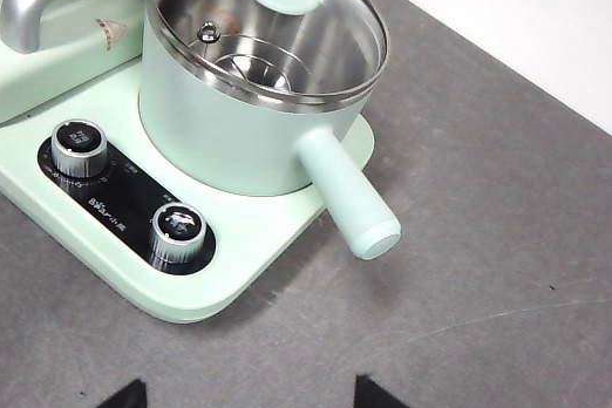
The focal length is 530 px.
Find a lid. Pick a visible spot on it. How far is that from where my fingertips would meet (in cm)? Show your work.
Where the fingertips would meet: pixel (254, 396), depth ≈ 12.3 cm
Lid: pixel (293, 51), depth ≈ 37.5 cm
Ahead = object depth − fingertip depth = 37.5 − 12.3 = 25.2 cm
Right of the fingertips ≈ 3.0 cm
Down from the fingertips ≈ -18.4 cm
Straight-line distance = √(ahead² + right² + down²) = √(25.2² + 3.0² + (-18.4)²) = 31.3 cm
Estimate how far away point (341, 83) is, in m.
0.361
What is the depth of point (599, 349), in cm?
45.2
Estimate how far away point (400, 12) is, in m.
0.660
